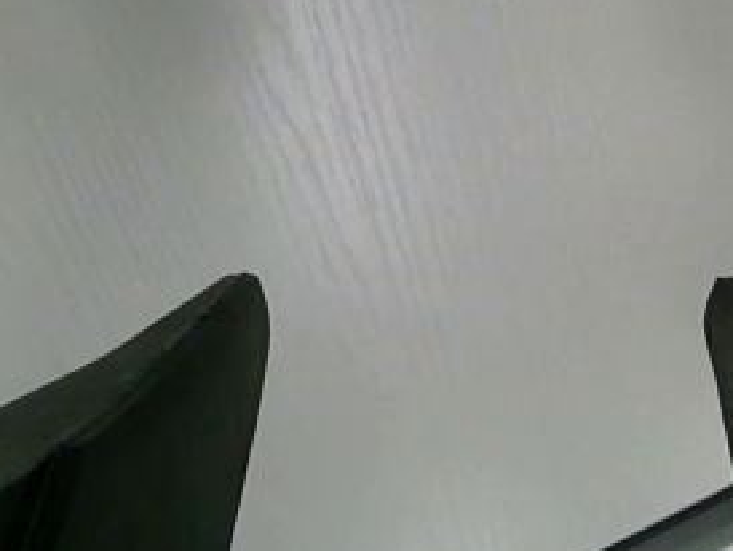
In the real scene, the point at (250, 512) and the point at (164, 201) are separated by 4.1 inches, point to point.
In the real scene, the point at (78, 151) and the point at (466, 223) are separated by 4.5 inches, point to point.
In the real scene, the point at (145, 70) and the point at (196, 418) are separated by 7.0 inches, point to point.
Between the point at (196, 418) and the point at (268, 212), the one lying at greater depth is the point at (268, 212).
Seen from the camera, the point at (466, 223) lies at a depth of 12.6 inches.
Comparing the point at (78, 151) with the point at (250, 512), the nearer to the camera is the point at (78, 151).
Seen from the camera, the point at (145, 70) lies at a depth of 10.9 inches.
